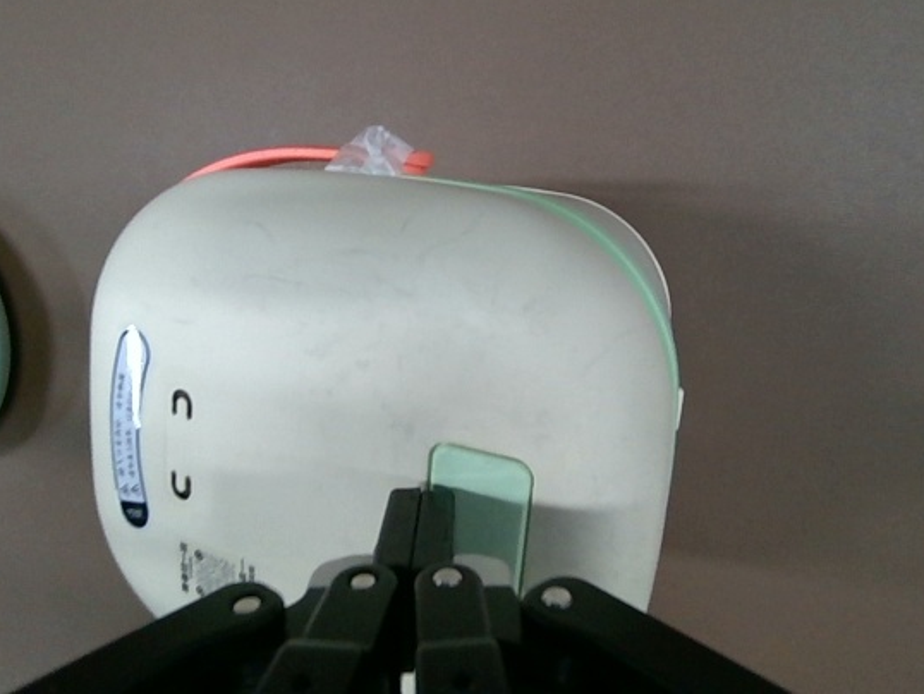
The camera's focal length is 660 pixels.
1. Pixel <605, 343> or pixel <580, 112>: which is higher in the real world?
pixel <605, 343>
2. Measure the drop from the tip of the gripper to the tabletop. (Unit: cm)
20.2 cm
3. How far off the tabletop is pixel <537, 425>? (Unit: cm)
19.8 cm
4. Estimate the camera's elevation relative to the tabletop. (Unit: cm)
33.9 cm
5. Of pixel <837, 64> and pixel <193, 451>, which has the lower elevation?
pixel <837, 64>
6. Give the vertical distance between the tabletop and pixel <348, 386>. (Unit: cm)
20.4 cm
